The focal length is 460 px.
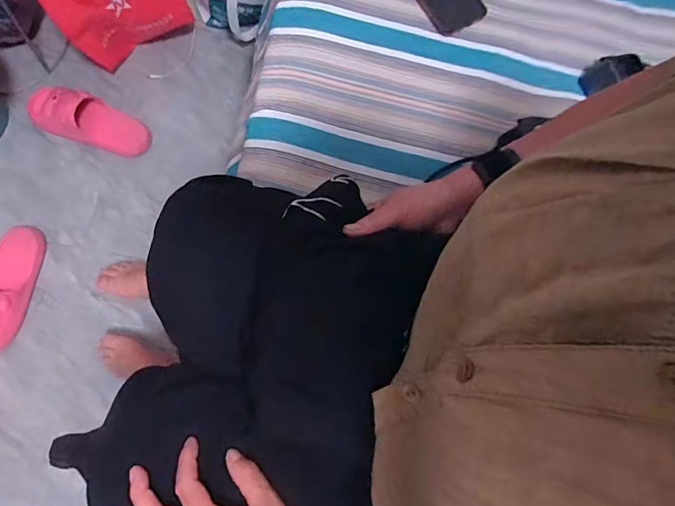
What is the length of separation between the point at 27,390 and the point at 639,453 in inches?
39.26

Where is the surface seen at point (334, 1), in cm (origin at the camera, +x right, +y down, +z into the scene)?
(-0.7, -33.7, 59.9)

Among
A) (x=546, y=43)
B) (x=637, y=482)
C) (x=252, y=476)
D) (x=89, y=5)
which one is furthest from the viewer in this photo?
(x=89, y=5)

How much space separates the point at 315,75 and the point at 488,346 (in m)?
0.437

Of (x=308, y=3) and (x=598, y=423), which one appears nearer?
(x=598, y=423)

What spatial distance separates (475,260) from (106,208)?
0.901m

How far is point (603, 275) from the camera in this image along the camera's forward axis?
8.68 inches

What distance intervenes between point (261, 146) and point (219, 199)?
10.7 cm

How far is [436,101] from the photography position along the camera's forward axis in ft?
2.007

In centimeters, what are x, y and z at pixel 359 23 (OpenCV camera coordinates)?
(2.5, -30.7, 60.4)

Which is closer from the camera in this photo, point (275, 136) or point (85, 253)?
point (275, 136)

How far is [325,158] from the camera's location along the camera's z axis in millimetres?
556

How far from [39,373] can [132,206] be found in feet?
1.297

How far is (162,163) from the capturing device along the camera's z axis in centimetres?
100.0

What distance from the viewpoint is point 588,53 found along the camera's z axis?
70.3 centimetres

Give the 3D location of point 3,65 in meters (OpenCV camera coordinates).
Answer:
(-0.795, -0.447, 0.955)

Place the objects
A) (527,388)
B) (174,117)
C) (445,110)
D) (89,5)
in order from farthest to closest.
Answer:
(174,117), (89,5), (445,110), (527,388)

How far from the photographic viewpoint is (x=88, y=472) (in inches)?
15.34

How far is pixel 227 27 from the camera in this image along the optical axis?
107.7cm

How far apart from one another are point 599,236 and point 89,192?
994 mm

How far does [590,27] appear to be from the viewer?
0.714 meters

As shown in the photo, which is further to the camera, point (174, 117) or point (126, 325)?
point (174, 117)

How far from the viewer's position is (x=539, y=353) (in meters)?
0.228
